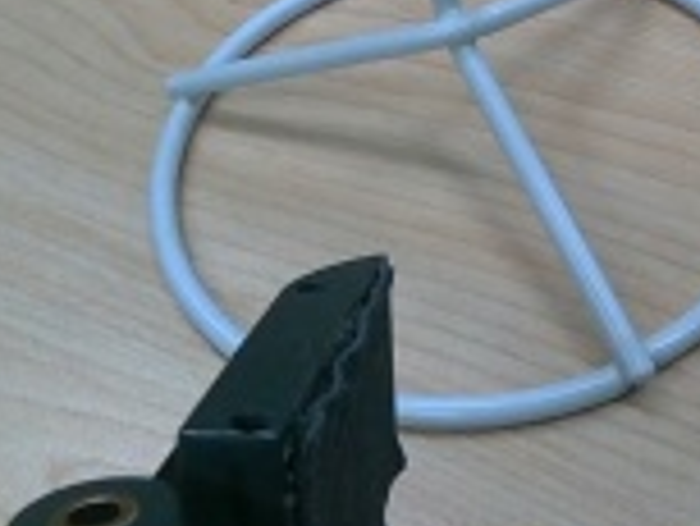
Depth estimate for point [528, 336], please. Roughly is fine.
Approximately 18 cm.
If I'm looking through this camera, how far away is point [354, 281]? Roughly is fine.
Approximately 10 cm.
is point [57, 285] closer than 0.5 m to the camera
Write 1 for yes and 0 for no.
1
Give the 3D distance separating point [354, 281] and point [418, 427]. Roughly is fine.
Roughly 8 cm in a straight line.
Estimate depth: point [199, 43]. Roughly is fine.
Looks like 25 cm.
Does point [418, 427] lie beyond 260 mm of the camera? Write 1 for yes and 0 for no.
0
